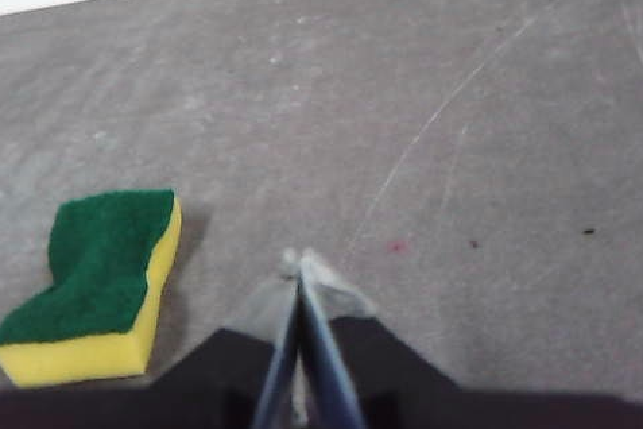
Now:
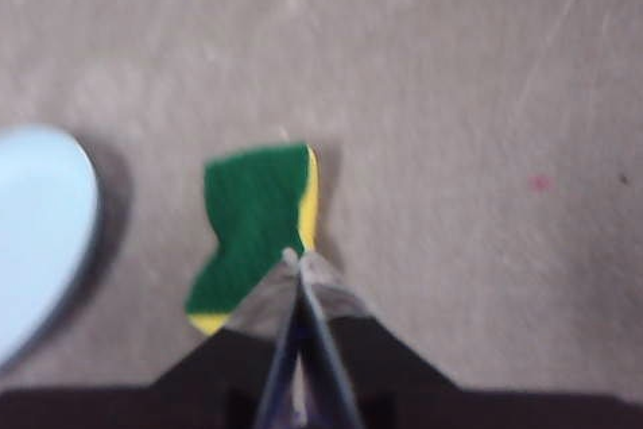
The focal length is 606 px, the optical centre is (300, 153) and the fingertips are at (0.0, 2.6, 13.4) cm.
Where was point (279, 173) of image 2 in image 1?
[138, 208]
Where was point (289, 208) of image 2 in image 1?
[140, 246]
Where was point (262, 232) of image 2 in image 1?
[104, 264]
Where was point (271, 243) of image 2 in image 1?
[112, 275]
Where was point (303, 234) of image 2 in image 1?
[152, 275]
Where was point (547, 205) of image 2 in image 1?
[402, 264]
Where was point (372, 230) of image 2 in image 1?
[226, 284]
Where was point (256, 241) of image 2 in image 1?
[96, 272]
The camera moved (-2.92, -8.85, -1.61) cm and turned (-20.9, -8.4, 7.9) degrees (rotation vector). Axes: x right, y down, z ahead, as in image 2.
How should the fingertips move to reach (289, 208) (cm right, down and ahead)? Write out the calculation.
Match in image 1: (140, 246)
Lens distortion: small
Without the rotation = (140, 246) rotated by (20.9, 8.4, -7.9) degrees = (231, 38)
Disparity in y = 38 - 208 = -170 px
Pixels from centre = 38 - 153 = -115 px
Depth = (focal length * move down - pixels from centre * move ahead) / disparity = (606 * (-8.85) - (-115) * (-1.61)) / (-170) = (-5363.1 - 185.15) / (-170) = -5548.25 / (-170) = 32.6 cm
Right of the camera = (x - centre x) * depth / focal length = (289 - 300) * 32.6 / 606 = -0.6 cm
Down from the camera = (y - centre y) * depth / focal length = (208 - 153) * 32.6 / 606 = 3.0 cm
From the fingertips = (right, down, depth) - fingertips = (-0.6, 3.0, 32.6) - (0.0, 2.6, 13.4) = (-0.6, 0.4, 19.2) cm
Is that point where the fingertips would close? no
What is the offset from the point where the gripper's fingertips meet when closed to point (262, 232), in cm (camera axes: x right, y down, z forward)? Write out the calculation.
Match in image 1: (104, 264)
Lens distortion: small
Without the rotation = (104, 264) rotated by (20.9, 8.4, -7.9) degrees = (201, 60)
Disparity in y = 60 - 232 = -172 px
Pixels from centre = 60 - 153 = -93 px
Depth = (focal length * move down - pixels from centre * move ahead) / disparity = (606 * (-8.85) - (-93) * (-1.61)) / (-172) = (-5363.1 - 149.73) / (-172) = -5512.83 / (-172) = 32.1 cm
Right of the camera = (x - centre x) * depth / focal length = (262 - 300) * 32.1 / 606 = -2.0 cm
Down from the camera = (y - centre y) * depth / focal length = (232 - 153) * 32.1 / 606 = 4.2 cm
From the fingertips = (right, down, depth) - fingertips = (-2.0, 4.2, 32.1) - (0.0, 2.6, 13.4) = (-2.0, 1.6, 18.7) cm
Is that point where the fingertips would close? no
